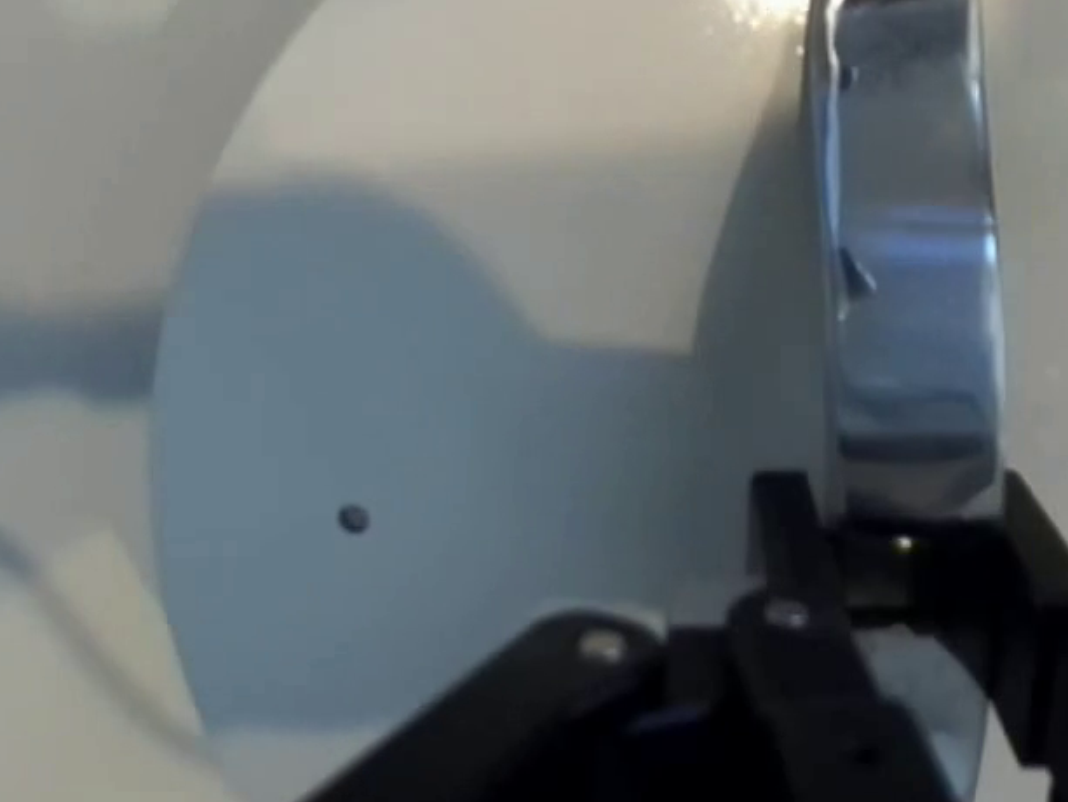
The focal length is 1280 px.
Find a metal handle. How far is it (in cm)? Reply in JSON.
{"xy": [912, 258], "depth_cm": 15.7}
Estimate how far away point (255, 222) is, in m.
0.174
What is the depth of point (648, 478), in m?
0.183
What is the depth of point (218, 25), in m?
0.221
